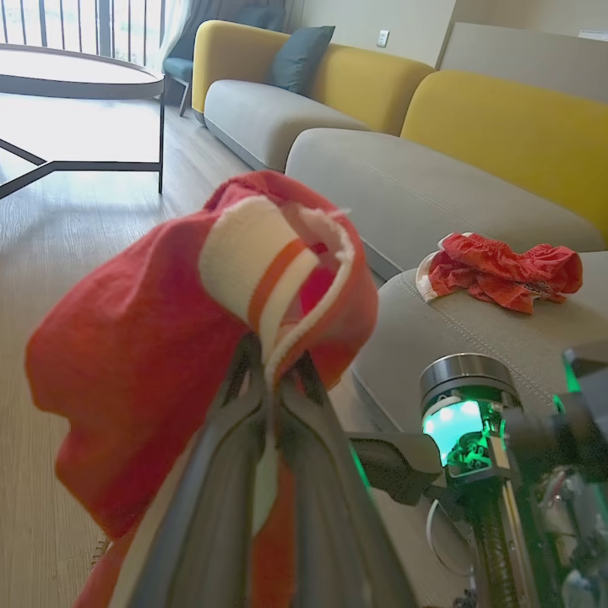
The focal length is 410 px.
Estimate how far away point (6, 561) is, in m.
0.564
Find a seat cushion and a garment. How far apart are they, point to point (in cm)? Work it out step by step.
Seat cushion: at (258, 115), depth ≈ 207.2 cm
Garment: at (507, 277), depth ≈ 63.7 cm
Difference in the image plane ≈ 98.1 cm
Depth difference = 207.2 − 63.7 = 143.5 cm
Total distance = √(difference in the image plane² + depth difference²) = √(98.1² + 143.5²) = 173.8 cm
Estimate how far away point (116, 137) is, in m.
2.316
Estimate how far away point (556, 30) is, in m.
1.988
